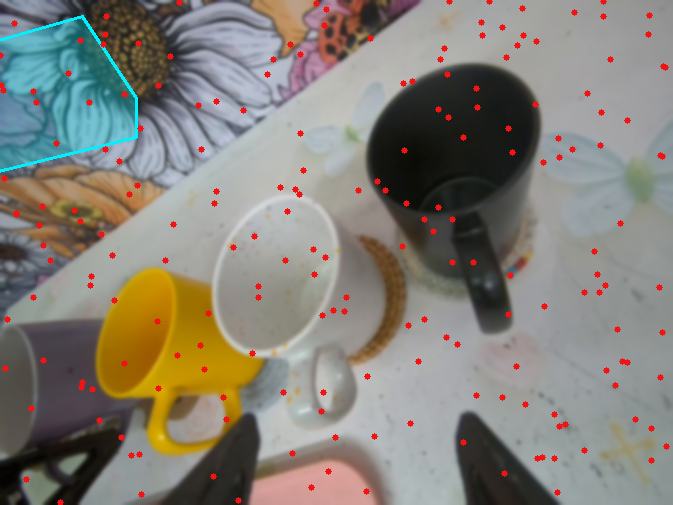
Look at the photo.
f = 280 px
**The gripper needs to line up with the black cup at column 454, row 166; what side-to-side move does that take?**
7.2 cm to the right

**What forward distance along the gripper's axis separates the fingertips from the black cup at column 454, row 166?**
14.7 cm

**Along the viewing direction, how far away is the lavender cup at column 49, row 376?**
20.4 cm

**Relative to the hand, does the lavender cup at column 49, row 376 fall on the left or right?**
Left

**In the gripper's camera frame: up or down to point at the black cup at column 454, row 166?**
Up

